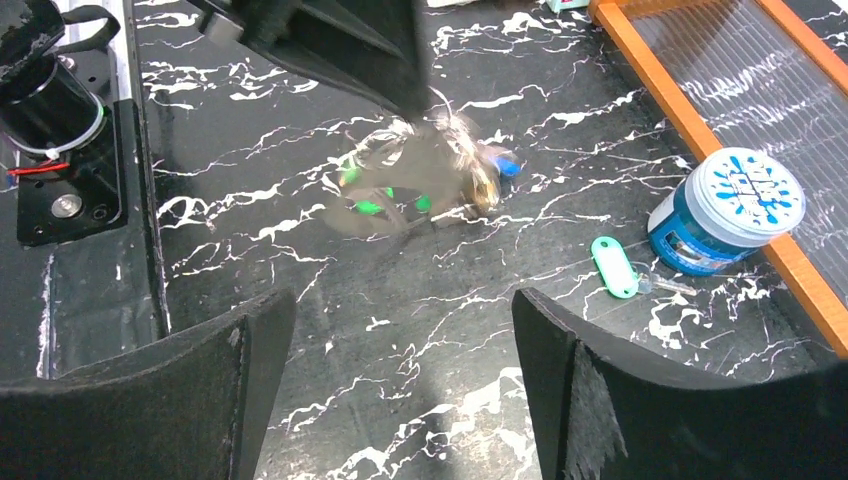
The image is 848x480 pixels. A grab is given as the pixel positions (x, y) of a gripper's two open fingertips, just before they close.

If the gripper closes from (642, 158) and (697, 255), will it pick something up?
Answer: No

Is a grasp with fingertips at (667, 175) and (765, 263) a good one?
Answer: Yes

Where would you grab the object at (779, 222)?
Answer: [[673, 169], [771, 260]]

